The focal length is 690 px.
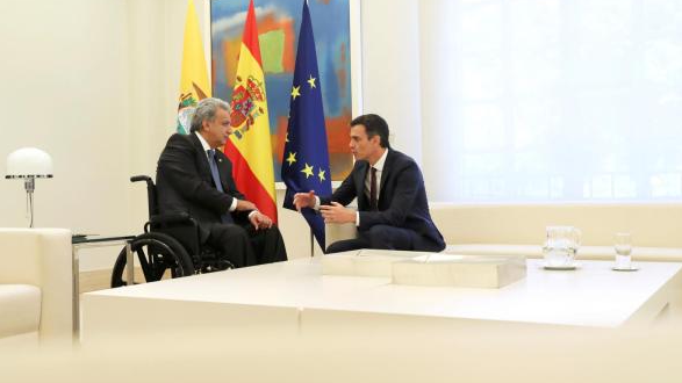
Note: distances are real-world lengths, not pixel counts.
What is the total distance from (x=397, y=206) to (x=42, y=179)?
121 inches

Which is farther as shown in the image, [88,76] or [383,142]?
[88,76]

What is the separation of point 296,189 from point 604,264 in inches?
92.2

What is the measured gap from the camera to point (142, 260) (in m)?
3.25

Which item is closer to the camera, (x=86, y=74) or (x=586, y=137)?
(x=586, y=137)

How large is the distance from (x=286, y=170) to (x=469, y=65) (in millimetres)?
1685

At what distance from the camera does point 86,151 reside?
5.63 metres

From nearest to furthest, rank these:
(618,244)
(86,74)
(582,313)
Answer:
(582,313), (618,244), (86,74)

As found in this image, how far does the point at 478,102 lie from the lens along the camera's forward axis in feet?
16.8

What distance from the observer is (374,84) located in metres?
5.30

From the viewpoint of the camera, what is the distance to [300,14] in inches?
222

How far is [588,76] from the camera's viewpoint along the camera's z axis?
479 cm

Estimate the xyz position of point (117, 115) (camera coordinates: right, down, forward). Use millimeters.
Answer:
(-1928, -658, 5960)

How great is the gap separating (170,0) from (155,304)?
5127 millimetres

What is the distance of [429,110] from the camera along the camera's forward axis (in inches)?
208

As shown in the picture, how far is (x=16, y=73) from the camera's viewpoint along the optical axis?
5.06m

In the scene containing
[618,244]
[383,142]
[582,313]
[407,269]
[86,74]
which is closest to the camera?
[582,313]

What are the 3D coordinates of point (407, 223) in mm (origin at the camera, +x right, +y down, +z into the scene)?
(343, 166, 3590)

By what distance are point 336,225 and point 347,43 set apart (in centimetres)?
219

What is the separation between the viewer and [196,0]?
607 centimetres

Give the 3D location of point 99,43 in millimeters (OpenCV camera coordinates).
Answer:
(-2026, -1242, 5782)

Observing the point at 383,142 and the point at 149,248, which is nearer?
the point at 149,248

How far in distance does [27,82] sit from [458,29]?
10.6 feet
